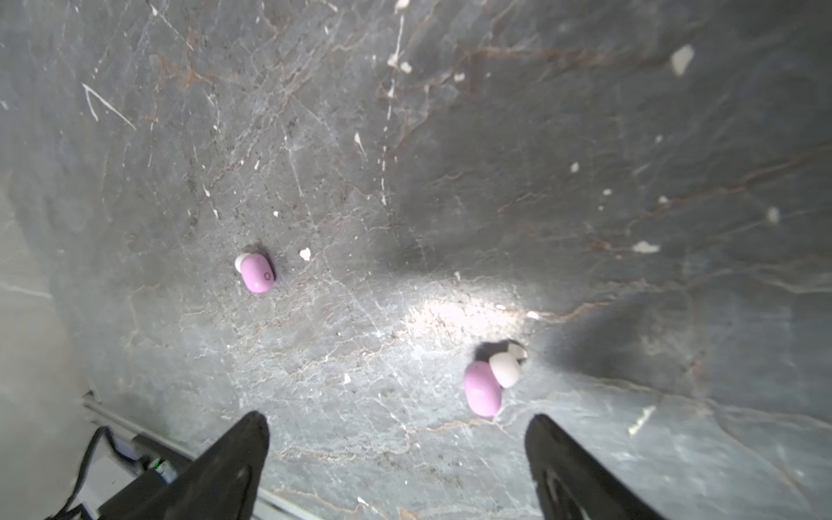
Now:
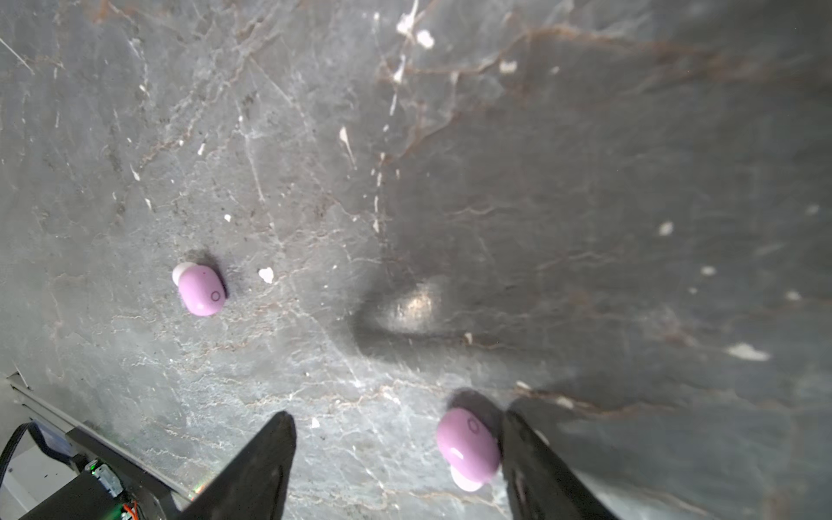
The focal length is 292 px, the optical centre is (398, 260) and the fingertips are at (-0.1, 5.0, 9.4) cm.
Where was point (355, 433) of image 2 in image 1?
[380, 380]
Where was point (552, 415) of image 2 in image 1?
[526, 329]
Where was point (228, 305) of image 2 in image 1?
[275, 286]
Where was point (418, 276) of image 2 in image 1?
[416, 233]
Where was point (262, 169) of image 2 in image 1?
[301, 172]
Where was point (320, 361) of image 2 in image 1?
[348, 320]
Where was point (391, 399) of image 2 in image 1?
[405, 341]
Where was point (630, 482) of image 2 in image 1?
[591, 374]
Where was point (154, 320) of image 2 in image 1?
[216, 312]
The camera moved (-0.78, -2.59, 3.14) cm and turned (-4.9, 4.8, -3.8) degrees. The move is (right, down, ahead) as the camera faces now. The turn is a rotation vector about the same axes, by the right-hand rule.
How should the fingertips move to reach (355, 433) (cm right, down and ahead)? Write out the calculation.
In image 1: (380, 380)
Lens distortion: small
Corrected for the turn = (380, 380) rotated by (4.9, -4.8, 3.8) degrees = (349, 351)
Disparity in y = 351 − 433 = -82 px
Pixels from centre = 351 − 260 = 91 px
Depth = (focal length × move down − pixels from centre × move ahead) / disparity = (292 × (-2.59) − 91 × 3.14) / (-82) = (-756.28 − 285.74) / (-82) = -1042.02 / (-82) = 12.7 cm
Right of the camera ≈ -1.8 cm
Down from the camera ≈ 7.0 cm
From the fingertips = (right, down, depth) − fingertips = (-1.8, 7.0, 12.7) − (-0.1, 5.0, 9.4) = (-1.7, 2.0, 3.3) cm
Between the fingers? no
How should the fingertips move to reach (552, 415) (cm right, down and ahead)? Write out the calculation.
In image 1: (526, 329)
Lens distortion: small
Corrected for the turn = (526, 329) rotated by (4.9, -4.8, 3.8) degrees = (492, 308)
Disparity in y = 308 − 415 = -107 px
Pixels from centre = 308 − 260 = 48 px
Depth = (focal length × move down − pixels from centre × move ahead) / disparity = (292 × (-2.59) − 48 × 3.14) / (-107) = (-756.28 − 150.72) / (-107) = -907 / (-107) = 8.5 cm
Right of the camera ≈ 4.5 cm
Down from the camera ≈ 4.2 cm
From the fingertips = (right, down, depth) − fingertips = (4.5, 4.2, 8.5) − (-0.1, 5.0, 9.4) = (4.6, -0.8, -0.9) cm
Between the fingers? maybe
